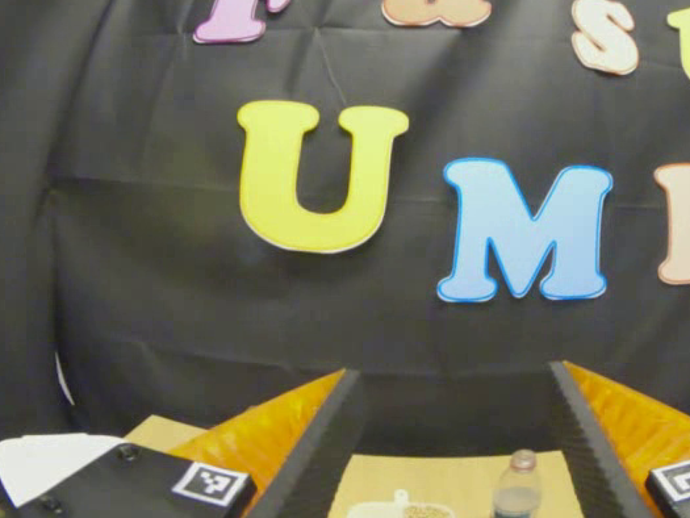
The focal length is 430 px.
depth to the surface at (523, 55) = 28.9 inches
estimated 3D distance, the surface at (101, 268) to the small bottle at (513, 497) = 36.7 inches
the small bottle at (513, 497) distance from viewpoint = 16.7 inches
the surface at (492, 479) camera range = 26.2 inches
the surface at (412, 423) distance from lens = 33.4 inches
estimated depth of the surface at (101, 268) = 34.3 inches
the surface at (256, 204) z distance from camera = 32.8 inches
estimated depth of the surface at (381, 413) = 33.7 inches
